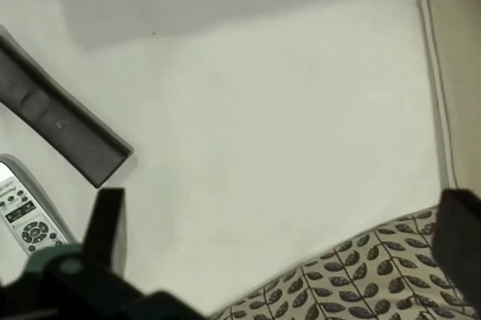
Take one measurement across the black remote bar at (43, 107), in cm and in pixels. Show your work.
Physical span ≈ 5.1 cm
Edges: (29, 125), (61, 87)
Span in the image = √((61 - 29)² + (125 - 87)²) = 50 px
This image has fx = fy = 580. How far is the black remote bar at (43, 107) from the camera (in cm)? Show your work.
Distance from the camera = focal length × physical span / span in the image = 580 × 5.1 / 50 = 59.2 cm
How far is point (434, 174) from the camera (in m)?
0.611
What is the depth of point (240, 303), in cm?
61.9
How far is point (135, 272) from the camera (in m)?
0.634
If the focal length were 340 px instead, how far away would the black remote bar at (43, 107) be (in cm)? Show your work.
Distance from the camera = focal length × physical span / span in the image = 340 × 5.1 / 50 = 34.7 cm
